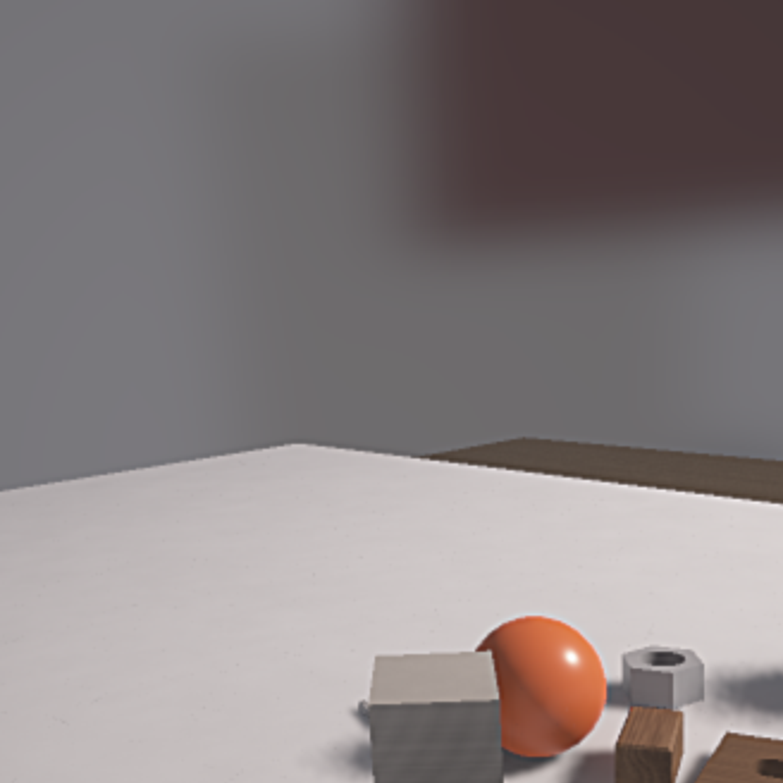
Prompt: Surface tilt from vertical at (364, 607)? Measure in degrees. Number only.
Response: 90

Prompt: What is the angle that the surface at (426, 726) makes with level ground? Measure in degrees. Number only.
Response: 90

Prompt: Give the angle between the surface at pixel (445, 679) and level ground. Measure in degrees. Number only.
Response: 0

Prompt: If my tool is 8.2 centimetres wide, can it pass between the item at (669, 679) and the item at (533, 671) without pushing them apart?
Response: no

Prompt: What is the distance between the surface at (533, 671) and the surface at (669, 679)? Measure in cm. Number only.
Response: 11.1

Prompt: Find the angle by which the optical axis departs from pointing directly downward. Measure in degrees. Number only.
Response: 85

